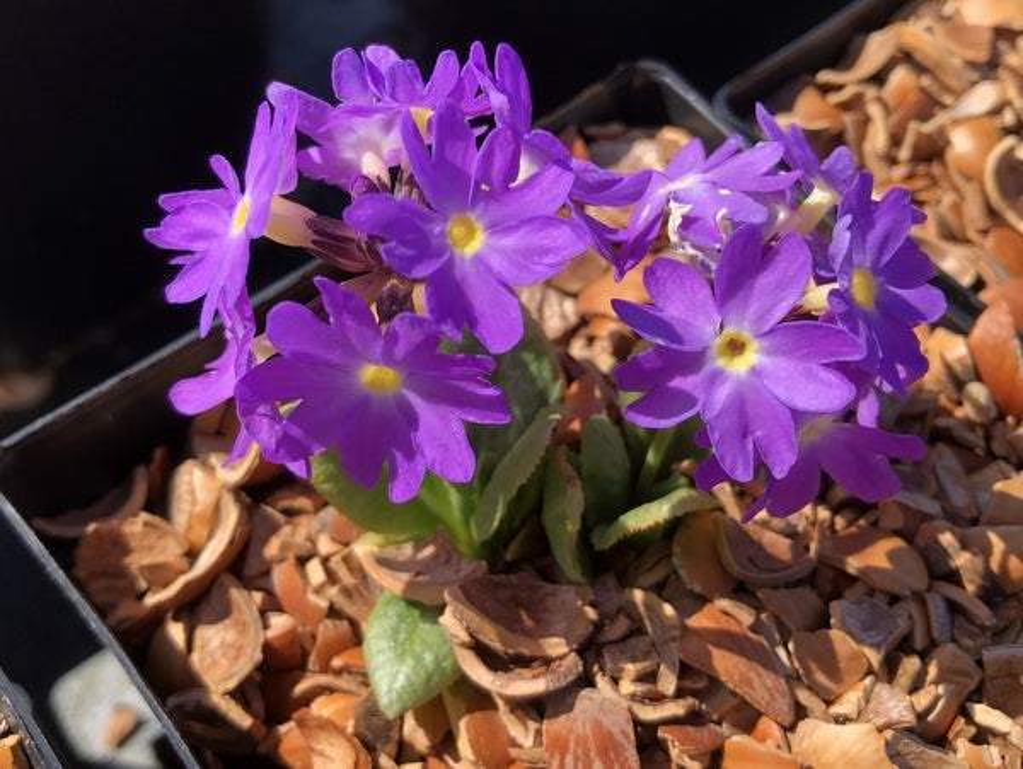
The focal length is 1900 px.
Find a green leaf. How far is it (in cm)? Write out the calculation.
Position in the image: (519, 389)
Edge pixels: (481, 476), (541, 329)
Apparent size = sqrt((541 - 481)^2 + (476 - 329)^2) = 159 px
Physical size ≈ 1.7 cm
Depth = focal length * physical size / apparent size = 1900 * 1.7 / 159 = 20.3 cm
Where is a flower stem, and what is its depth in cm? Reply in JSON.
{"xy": [653, 461], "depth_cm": 20.1}
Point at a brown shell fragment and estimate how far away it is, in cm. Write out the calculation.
Position in the image: (520, 614)
Edge pixels: (447, 601), (592, 628)
Apparent size = sqrt((592 - 447)^2 + (628 - 601)^2) = 147 px
Physical size ≈ 1.5 cm
Depth = focal length * physical size / apparent size = 1900 * 1.5 / 147 = 19.4 cm
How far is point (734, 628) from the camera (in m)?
0.20
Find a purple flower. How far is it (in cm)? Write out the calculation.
Position in the image: (367, 394)
Edge pixels: (251, 370), (503, 422)
Apparent size = sqrt((503 - 251)^2 + (422 - 370)^2) = 257 px
Physical size ≈ 2.3 cm
Depth = focal length * physical size / apparent size = 1900 * 2.3 / 257 = 17.0 cm
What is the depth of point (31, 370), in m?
0.28
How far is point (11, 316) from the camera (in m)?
0.28
